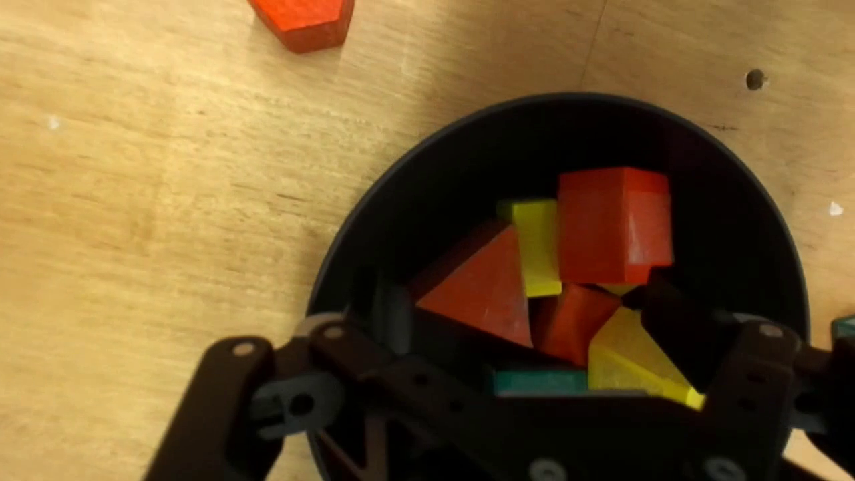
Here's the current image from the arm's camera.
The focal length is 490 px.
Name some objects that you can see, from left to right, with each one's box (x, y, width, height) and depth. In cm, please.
black bowl: [308, 93, 501, 246]; 18.4 cm
red block: [409, 221, 123, 126]; 17.8 cm
yellow block: [497, 199, 65, 98]; 19.2 cm
red block: [533, 284, 88, 83]; 20.7 cm
red block: [558, 168, 115, 116]; 17.2 cm
yellow block: [588, 307, 115, 102]; 19.4 cm

